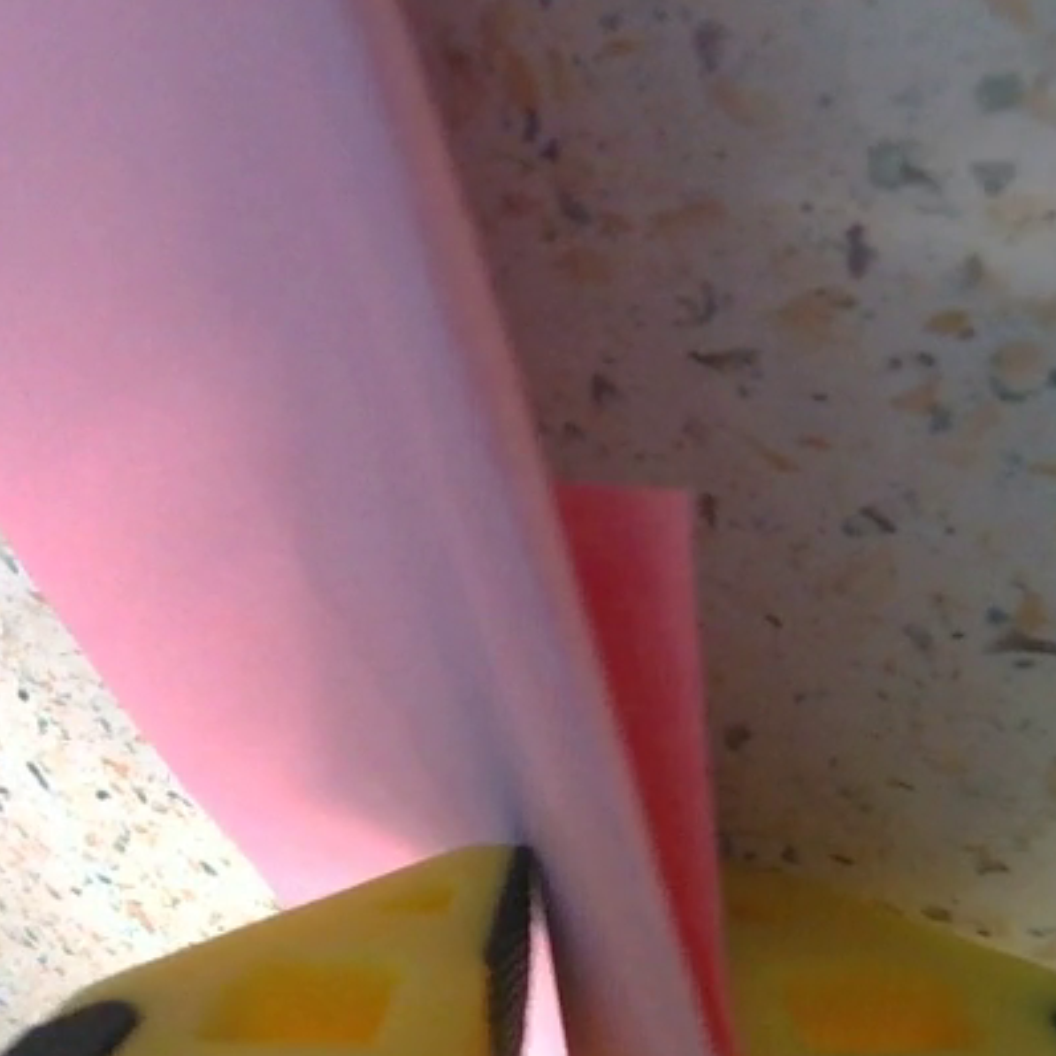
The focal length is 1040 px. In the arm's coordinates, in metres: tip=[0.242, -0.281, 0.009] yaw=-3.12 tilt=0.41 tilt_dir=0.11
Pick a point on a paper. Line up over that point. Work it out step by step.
Paper: at (187, 359)
Where the gripper would land: (594, 895)
Gap right in the image ≈ -0.037 m
Gap up in the image ≈ 0.046 m
Image right, in the arm's axes = (cos(yaw), sin(yaw)) = (cos(-3.12), sin(-3.12)) = (-1.000, -0.022)
Image up, in the arm's axes = (-sin(yaw), cos(yaw)) = (0.022, -1.000)
Move = gap right * image right + gap up * image up = -0.037 * (-1.000, -0.022) + 0.046 * (0.022, -1.000) = (0.038, -0.045) m
Target = tip + move = (0.242, -0.281) + (0.038, -0.045) = (0.280, -0.326) m
Length of the move = sqrt(0.038^2 + (-0.045)^2) = 0.059 m
Lined up before moving (within 0.02 m)? 0.059 >= 0.02, so no
